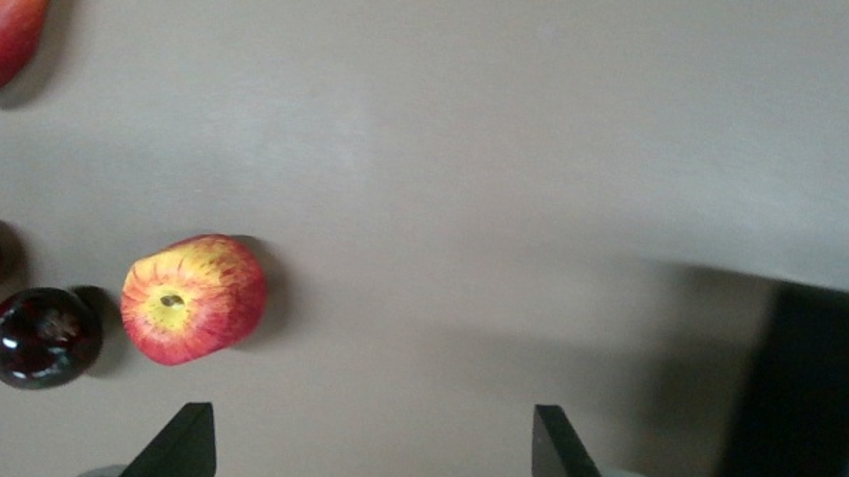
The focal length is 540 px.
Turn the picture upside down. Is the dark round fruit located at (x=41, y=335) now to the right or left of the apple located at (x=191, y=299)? right
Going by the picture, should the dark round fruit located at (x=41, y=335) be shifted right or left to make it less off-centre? right
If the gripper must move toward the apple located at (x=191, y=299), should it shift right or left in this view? left
